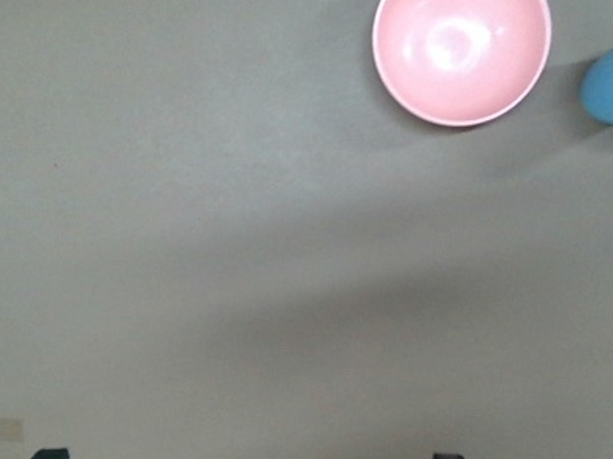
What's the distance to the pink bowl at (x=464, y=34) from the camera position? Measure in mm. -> 514 millimetres or so.
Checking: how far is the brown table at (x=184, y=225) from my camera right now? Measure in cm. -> Maybe 55.5 centimetres.
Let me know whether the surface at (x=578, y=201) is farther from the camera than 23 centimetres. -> Yes
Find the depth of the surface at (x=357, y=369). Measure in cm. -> 56.4 centimetres.
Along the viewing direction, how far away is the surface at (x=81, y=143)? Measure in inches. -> The surface at (x=81, y=143) sits about 21.7 inches away.
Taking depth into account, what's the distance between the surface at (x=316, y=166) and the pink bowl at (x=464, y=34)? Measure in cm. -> I get 16.7 centimetres.
